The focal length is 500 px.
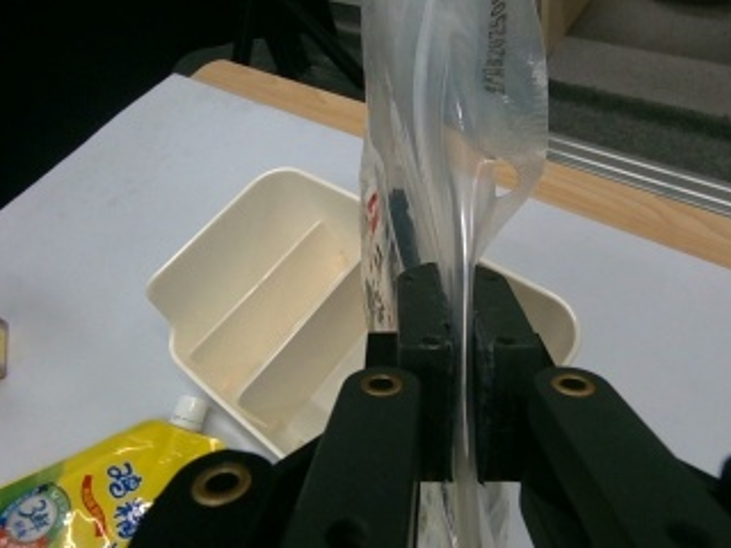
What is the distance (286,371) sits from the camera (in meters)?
0.304

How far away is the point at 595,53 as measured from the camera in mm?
1380

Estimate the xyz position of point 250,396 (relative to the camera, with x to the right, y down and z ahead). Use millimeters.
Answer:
(-65, 70, 289)

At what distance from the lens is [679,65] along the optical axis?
1271 mm

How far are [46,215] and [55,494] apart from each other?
31.3 centimetres

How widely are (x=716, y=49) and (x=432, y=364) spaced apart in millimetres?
1643

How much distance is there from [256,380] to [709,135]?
50.30 inches

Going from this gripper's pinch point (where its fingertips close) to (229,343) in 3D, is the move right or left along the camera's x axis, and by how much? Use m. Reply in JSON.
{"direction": "left", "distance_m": 0.105}

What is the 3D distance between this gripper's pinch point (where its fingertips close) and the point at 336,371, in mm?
242

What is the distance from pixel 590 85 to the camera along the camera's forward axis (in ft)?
4.307

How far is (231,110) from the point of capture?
55.5 centimetres

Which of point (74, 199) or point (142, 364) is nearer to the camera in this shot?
point (142, 364)

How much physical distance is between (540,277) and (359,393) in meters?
0.307

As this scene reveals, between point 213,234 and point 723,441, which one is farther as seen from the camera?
point 213,234

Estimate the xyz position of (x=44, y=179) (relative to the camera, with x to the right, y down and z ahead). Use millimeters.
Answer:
(-349, -104, 565)

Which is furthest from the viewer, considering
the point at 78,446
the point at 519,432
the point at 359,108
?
the point at 359,108

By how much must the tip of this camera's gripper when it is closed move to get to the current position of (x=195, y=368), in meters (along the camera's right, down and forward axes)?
(-0.125, 0.052, 0.212)

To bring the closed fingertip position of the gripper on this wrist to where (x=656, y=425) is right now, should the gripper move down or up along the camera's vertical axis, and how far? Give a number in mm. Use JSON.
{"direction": "down", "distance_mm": 80}

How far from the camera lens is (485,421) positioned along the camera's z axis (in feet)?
0.258

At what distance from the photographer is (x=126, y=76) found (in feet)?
4.935

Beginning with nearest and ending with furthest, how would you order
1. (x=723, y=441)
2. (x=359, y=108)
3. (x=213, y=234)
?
(x=723, y=441), (x=213, y=234), (x=359, y=108)

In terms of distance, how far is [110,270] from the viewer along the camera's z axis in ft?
1.511

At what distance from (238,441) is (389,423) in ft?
0.988

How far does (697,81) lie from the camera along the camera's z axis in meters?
1.224

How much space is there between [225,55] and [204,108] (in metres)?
1.319

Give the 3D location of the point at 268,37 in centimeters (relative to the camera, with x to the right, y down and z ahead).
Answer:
(-29.4, -72.4, 153.7)

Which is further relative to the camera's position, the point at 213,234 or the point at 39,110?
the point at 39,110
